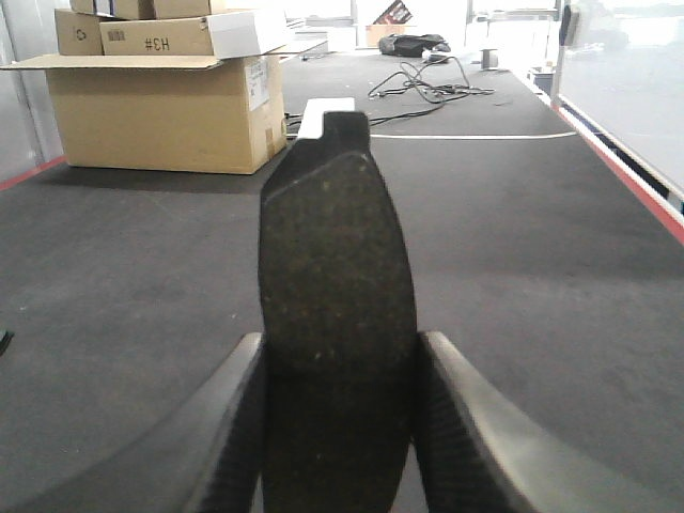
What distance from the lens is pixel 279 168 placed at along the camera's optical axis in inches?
4.72

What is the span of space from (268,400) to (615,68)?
1.40 metres

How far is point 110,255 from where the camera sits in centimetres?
82.3

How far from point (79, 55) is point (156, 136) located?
0.803ft

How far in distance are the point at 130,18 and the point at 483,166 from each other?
0.81 m

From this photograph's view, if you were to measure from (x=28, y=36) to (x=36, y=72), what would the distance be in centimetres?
8.1

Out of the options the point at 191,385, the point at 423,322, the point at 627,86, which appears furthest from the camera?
the point at 627,86

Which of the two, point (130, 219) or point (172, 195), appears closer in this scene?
point (130, 219)

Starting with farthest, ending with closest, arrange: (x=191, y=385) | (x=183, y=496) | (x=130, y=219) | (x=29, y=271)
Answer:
(x=130, y=219) → (x=29, y=271) → (x=191, y=385) → (x=183, y=496)

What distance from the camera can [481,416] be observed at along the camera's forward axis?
0.09 meters

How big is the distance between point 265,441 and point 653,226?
90.8 cm

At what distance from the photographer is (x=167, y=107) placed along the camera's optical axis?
44.24 inches

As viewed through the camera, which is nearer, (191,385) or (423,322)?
(191,385)

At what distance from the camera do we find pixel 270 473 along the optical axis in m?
0.12

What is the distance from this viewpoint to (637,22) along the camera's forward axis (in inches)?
44.75

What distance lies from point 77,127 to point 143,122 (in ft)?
0.55

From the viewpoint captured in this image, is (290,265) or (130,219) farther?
(130,219)

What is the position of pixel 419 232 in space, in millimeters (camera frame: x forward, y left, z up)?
(864, -130, 12)

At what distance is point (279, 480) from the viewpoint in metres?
0.12

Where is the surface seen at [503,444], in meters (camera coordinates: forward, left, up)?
(0.077, -0.024, -0.030)

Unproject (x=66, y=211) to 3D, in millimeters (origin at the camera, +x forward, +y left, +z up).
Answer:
(1006, 517, 54)

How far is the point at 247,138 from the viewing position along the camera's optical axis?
3.686ft

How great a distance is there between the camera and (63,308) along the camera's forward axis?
68.8 centimetres
